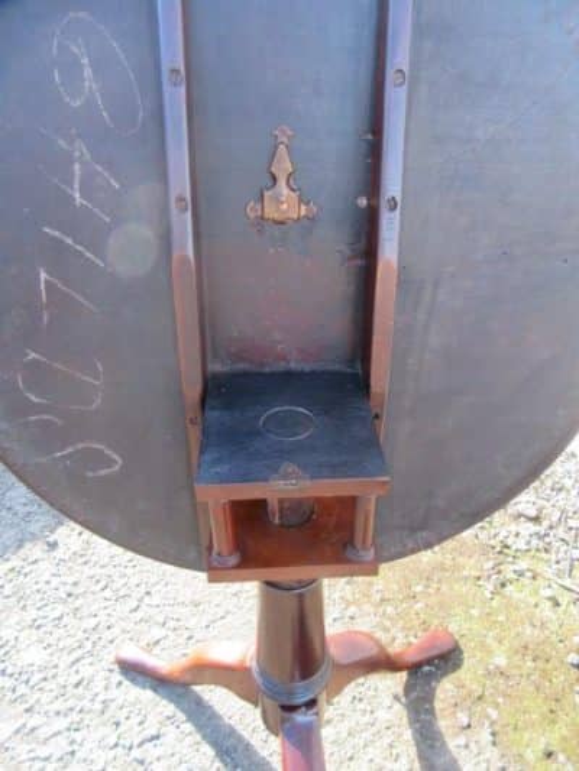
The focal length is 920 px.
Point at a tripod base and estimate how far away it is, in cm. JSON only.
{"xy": [290, 666], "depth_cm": 160.6}
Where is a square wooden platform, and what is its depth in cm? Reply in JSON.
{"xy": [288, 437], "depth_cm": 102.4}
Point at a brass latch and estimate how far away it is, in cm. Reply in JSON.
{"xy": [282, 188], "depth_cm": 103.5}
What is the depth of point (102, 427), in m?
1.191
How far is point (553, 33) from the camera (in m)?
1.033
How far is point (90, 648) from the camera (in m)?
2.121
